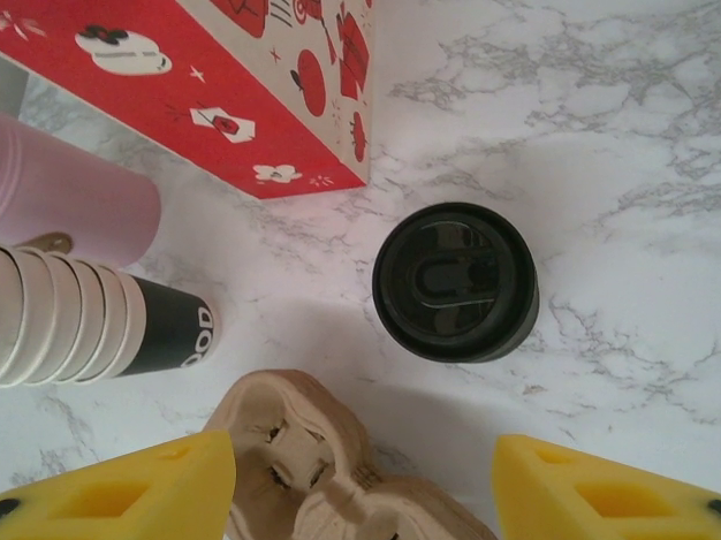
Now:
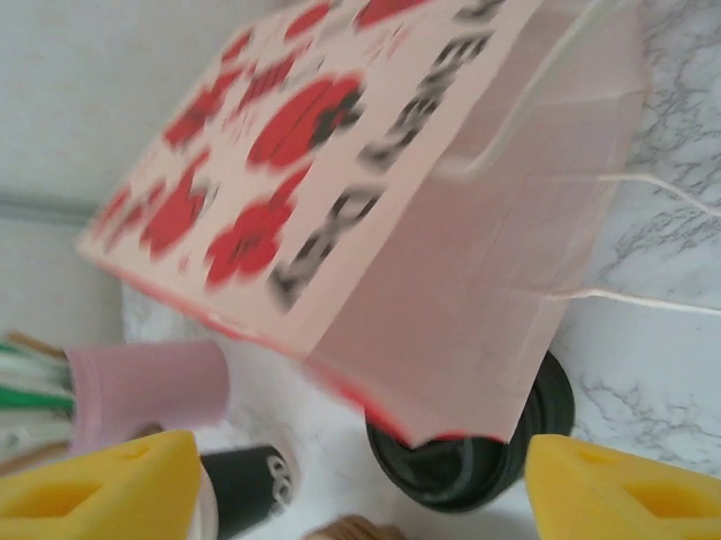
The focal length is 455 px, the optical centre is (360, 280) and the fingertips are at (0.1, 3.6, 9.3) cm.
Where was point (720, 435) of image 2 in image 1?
[647, 360]
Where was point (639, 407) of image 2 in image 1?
[592, 329]
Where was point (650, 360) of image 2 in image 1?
[614, 295]
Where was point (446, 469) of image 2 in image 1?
[465, 317]
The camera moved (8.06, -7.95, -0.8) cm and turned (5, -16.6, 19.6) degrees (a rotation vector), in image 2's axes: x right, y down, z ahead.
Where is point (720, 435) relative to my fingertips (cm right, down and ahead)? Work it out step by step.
In image 1: (647, 360)
Lens distortion: small
With the camera's turn undone = (647, 360) rotated by (-5, 16.6, -19.6) degrees = (907, 271)
Shift in x = 907 - 720 = 187 px
Pixels from centre = 907 - 360 = 547 px
Depth = (focal length * move right - pixels from centre * move ahead) / shift = (455 * 8.06 - 547 * (-0.8)) / 187 = (3667.3 - (-437.6)) / 187 = 4104.9 / 187 = 22.0 cm
Right of the camera: about 17.6 cm
Down from the camera: about 7.6 cm
From the fingertips = (right, down, depth) - fingertips = (17.6, 7.6, 22.0) - (0.1, 3.6, 9.3) = (17.5, 4.0, 12.7) cm
Between the fingers? no
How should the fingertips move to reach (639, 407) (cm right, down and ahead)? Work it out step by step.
In image 1: (592, 329)
Lens distortion: small
With the camera's turn undone = (592, 329) rotated by (-5, 16.6, -19.6) degrees = (805, 258)
Shift in x = 805 - 639 = 166 px
Pixels from centre = 805 - 360 = 445 px
Depth = (focal length * move right - pixels from centre * move ahead) / shift = (455 * 8.06 - 445 * (-0.8)) / 166 = (3667.3 - (-356)) / 166 = 4023.3 / 166 = 24.2 cm
Right of the camera: about 15.0 cm
Down from the camera: about 6.9 cm
From the fingertips = (right, down, depth) - fingertips = (15.0, 6.9, 24.2) - (0.1, 3.6, 9.3) = (14.9, 3.3, 14.9) cm
Between the fingers? no
